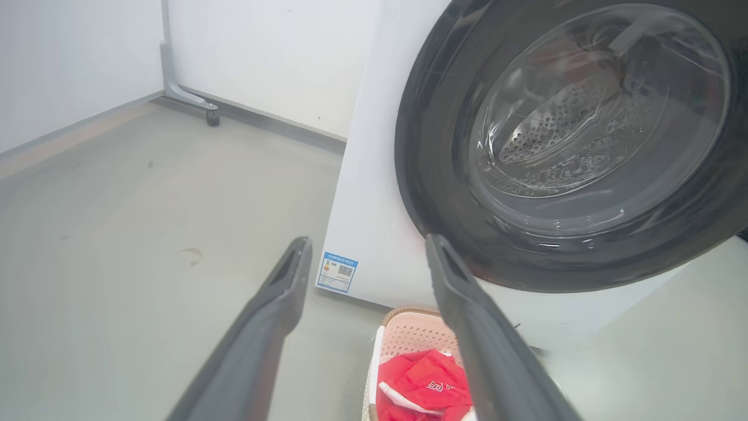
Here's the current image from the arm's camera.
Estimate the offset from the camera to the blue-edged label in cm, expressed along x forward, y left, z up.
(58.4, 7.0, -8.5)

